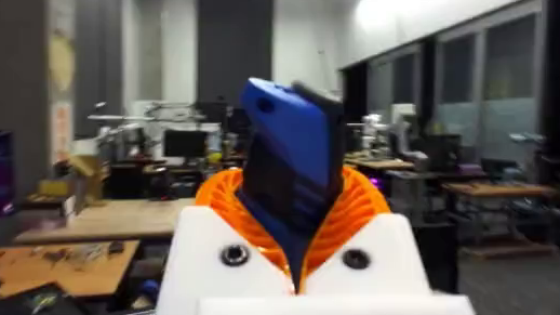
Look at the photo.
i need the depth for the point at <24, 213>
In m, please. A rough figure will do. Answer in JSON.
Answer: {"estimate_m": 2.2}
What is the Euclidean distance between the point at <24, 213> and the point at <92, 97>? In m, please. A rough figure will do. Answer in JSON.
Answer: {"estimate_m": 3.4}
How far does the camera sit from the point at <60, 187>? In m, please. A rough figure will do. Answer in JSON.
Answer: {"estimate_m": 2.5}
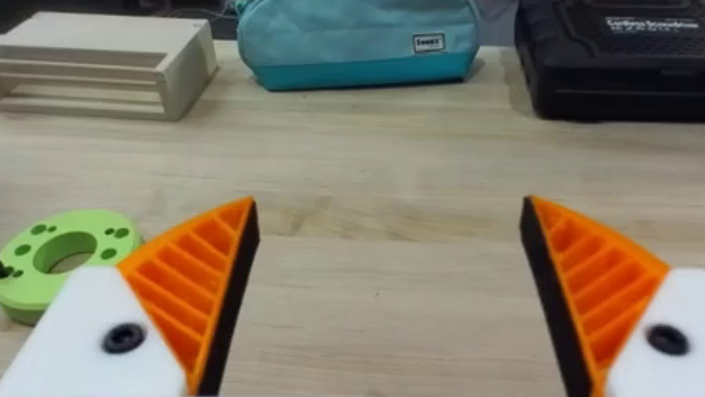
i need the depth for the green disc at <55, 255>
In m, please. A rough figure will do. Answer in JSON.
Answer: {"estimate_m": 0.4}
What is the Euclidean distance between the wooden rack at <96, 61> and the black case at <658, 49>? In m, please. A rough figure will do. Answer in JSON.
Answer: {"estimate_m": 0.5}
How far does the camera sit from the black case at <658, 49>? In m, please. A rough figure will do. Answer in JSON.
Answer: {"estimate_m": 0.5}
